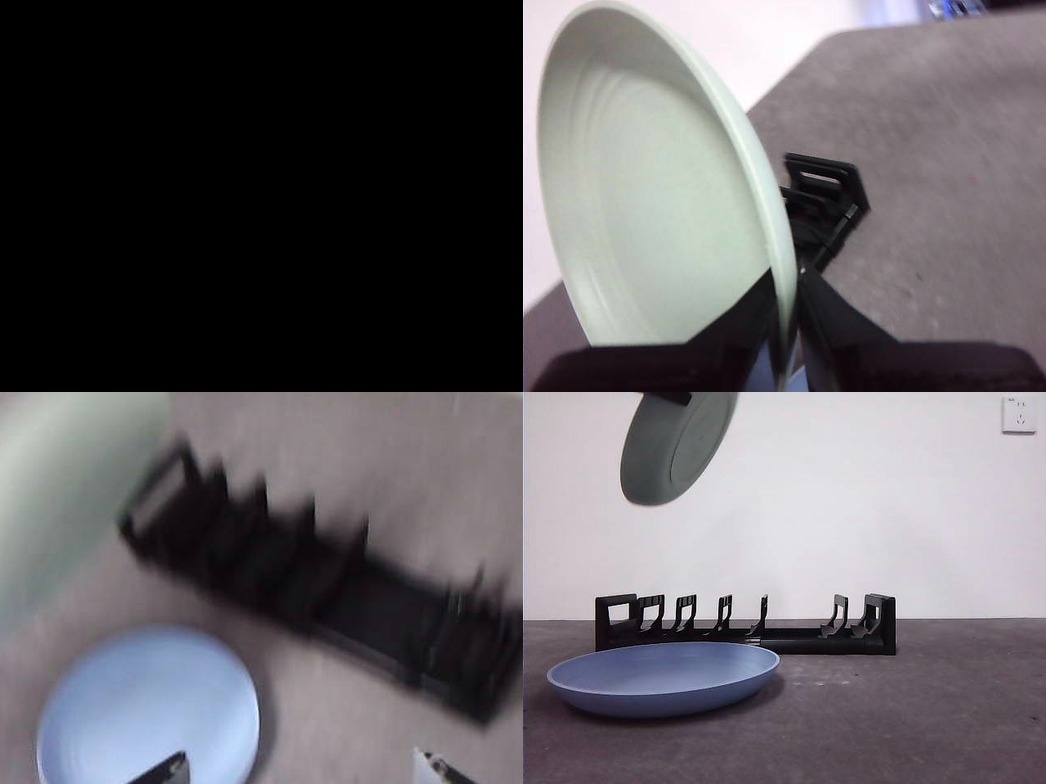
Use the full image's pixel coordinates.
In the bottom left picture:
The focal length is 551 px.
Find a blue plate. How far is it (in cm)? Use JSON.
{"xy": [150, 724], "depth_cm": 51.7}
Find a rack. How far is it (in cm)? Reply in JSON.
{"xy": [338, 605], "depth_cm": 54.6}
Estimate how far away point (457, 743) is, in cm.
48.6
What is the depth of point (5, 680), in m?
0.551
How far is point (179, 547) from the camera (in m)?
0.561
